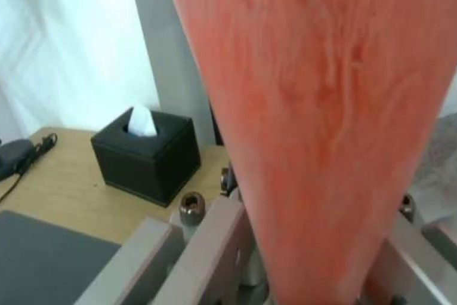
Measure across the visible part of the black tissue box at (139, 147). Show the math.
Physical size ≈ 22.6 cm
Edges: (99, 131), (196, 170)
Size in pixels = sqrt((196 - 99)^2 + (170 - 131)^2) = 105 px
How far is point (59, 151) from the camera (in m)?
0.83
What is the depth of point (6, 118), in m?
1.04
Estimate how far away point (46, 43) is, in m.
0.84
